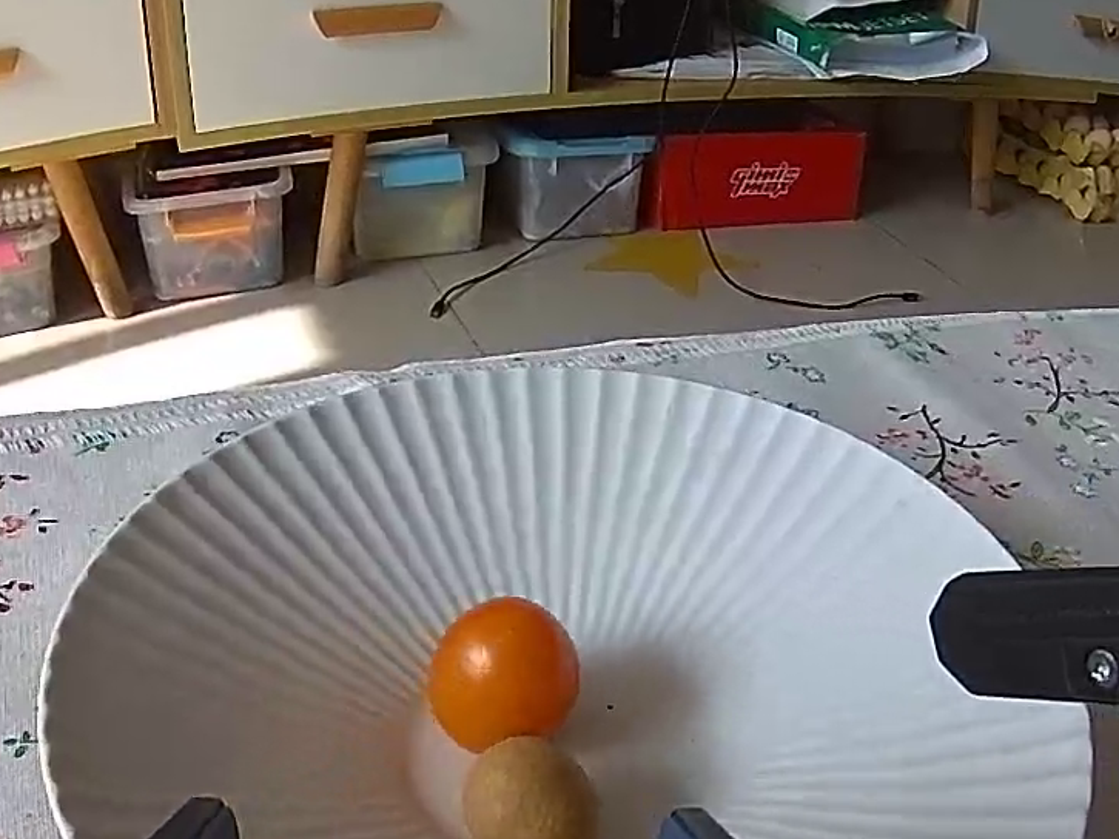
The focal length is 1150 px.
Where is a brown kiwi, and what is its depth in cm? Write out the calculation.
Pixel: (526, 807)
Edge pixels: (461, 808), (597, 808)
Span in the image = 597 - 461 = 136 px
Real span ~ 2.6 cm
Depth = focal length * real span / span in the image = 1150 * 2.6 / 136 = 22.0 cm
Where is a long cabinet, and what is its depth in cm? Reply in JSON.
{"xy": [329, 17], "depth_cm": 97.9}
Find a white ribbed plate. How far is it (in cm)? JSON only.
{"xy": [789, 498], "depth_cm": 27.9}
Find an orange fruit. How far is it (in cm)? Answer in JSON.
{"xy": [503, 671], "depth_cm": 22.8}
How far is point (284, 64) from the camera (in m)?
0.996
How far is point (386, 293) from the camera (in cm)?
116.7
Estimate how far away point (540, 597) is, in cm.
27.9
